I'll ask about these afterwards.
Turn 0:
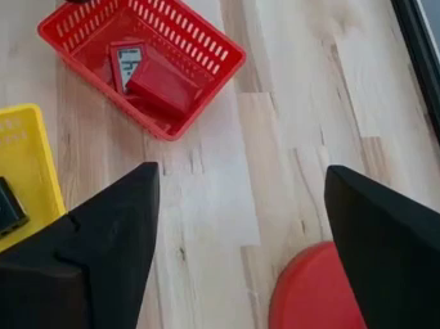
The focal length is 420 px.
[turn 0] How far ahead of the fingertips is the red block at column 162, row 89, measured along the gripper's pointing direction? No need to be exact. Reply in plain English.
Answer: About 27 centimetres, forward only.
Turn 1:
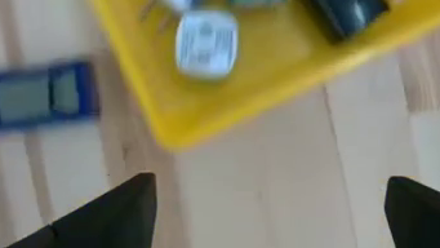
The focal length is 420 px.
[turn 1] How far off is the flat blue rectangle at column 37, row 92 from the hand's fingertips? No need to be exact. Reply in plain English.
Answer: 18 centimetres away.
